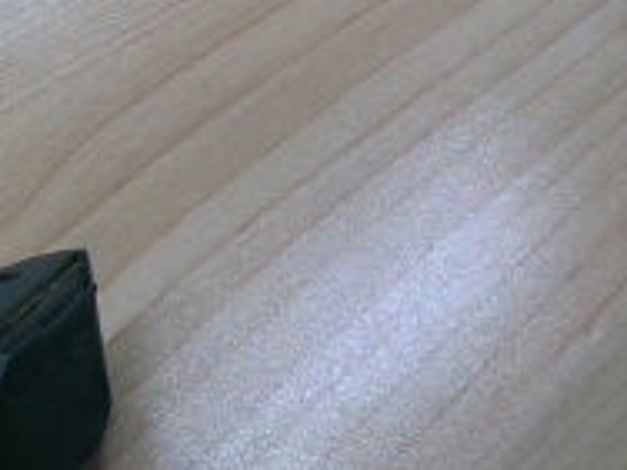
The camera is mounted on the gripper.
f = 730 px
* **the point at x=205, y=398 depth (from camera):** 10.3 centimetres
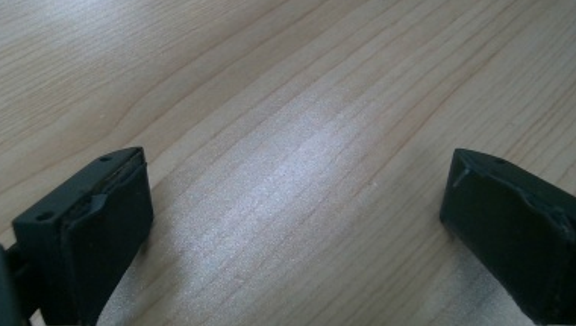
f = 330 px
* **the point at x=67, y=147 depth (from camera):** 10.7 centimetres
